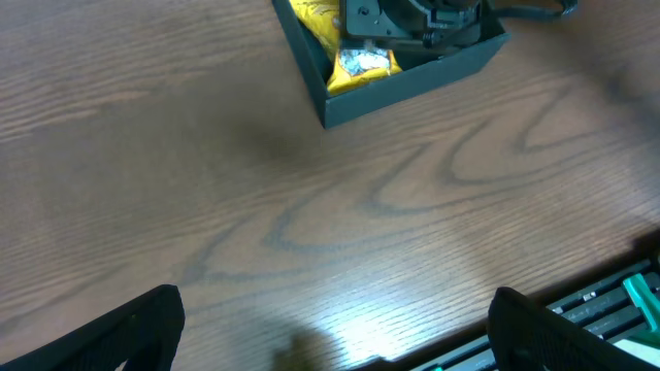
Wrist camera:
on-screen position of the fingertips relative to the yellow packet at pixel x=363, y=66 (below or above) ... Below.
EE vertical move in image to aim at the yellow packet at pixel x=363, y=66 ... Up.
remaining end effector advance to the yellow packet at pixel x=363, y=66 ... 30.9 centimetres.
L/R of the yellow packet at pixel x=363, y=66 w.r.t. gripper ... Right.
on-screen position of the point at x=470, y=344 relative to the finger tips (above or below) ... Below.
